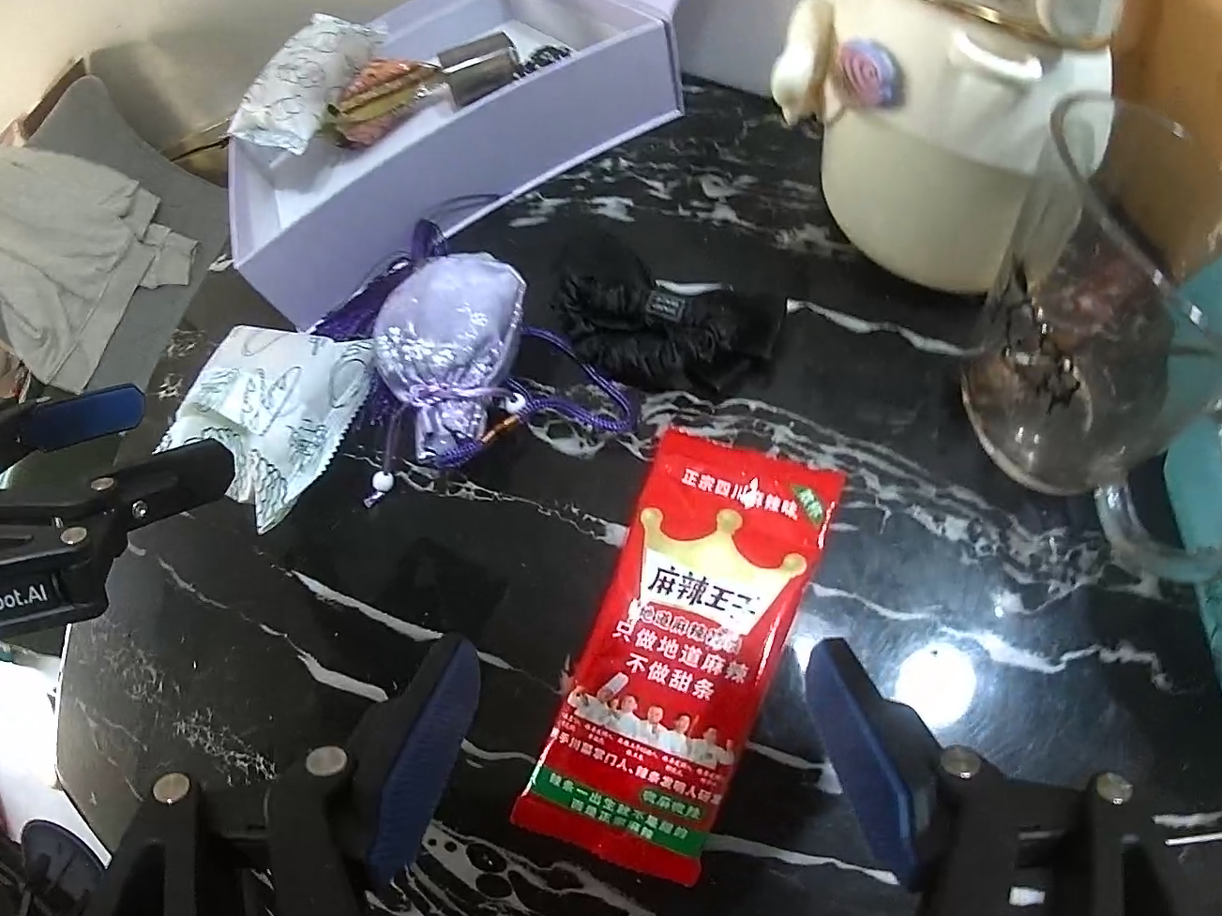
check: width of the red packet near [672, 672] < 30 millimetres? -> no
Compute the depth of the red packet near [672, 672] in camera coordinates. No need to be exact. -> approximately 162 millimetres
